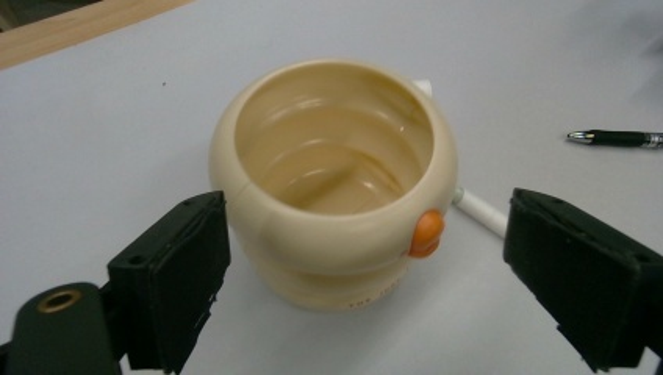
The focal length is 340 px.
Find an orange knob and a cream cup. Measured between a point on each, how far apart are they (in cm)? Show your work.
Orange knob: at (427, 233), depth ~ 12.0 cm
Cream cup: at (332, 183), depth ~ 19.7 cm
Offset across the image ~ 3.8 cm
Depth offset = 19.7 - 12.0 = 7.7 cm
Straight-line distance = sqrt(offset across the image**2 + depth offset**2) = sqrt(3.8**2 + 7.7**2) = 8.6 cm
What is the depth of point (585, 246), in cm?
6.8
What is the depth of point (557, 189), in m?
0.240
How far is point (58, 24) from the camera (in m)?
0.353
